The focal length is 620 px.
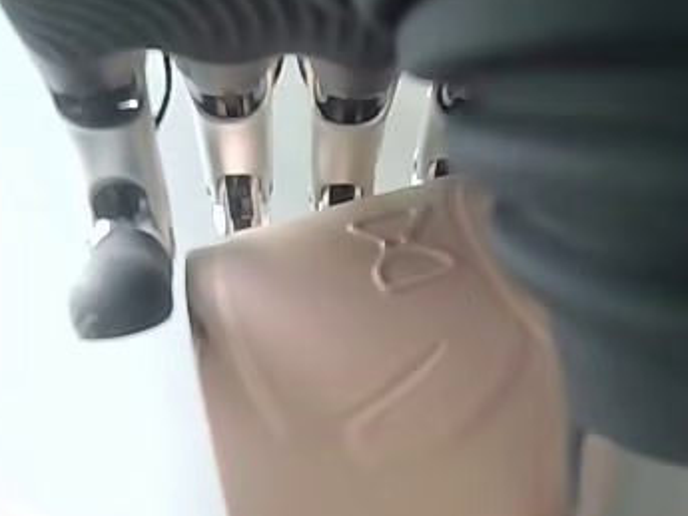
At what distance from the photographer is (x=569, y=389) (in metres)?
0.073

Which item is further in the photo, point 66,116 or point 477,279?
point 66,116

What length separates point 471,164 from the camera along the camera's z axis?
6.6cm

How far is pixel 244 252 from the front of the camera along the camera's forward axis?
0.098m

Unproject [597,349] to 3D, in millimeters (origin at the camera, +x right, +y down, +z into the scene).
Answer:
(27, 10, 66)

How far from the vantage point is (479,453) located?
0.280 ft

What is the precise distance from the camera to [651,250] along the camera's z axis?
5.7cm

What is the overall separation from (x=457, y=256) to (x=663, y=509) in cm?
4.2

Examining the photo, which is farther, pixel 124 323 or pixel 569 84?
pixel 124 323

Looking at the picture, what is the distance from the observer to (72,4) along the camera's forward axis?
0.087 metres

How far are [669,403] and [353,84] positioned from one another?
9.5 centimetres

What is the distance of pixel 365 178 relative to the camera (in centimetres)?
16.6

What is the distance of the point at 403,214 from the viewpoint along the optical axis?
0.097m

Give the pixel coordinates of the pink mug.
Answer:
(373, 439)

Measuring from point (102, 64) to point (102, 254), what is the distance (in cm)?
3.1

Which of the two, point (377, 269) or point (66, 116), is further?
point (66, 116)

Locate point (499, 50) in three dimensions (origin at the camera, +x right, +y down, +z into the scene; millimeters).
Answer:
(13, -17, 57)

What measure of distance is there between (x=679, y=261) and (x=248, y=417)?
0.059 metres
